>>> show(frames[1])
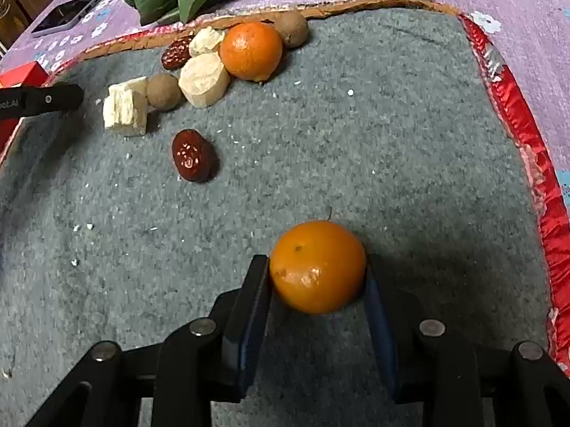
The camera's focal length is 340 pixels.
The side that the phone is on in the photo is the left.
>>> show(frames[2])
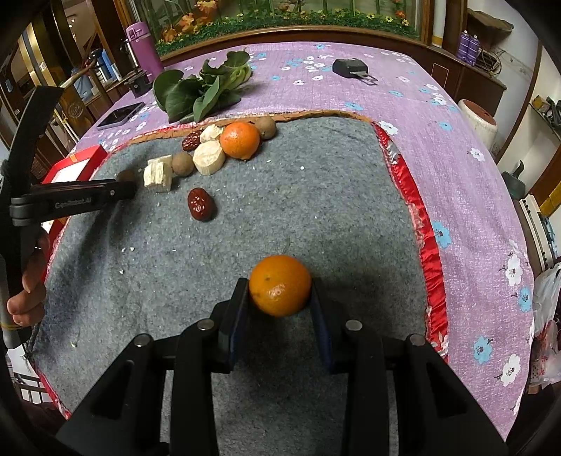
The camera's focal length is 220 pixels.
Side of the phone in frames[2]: left.
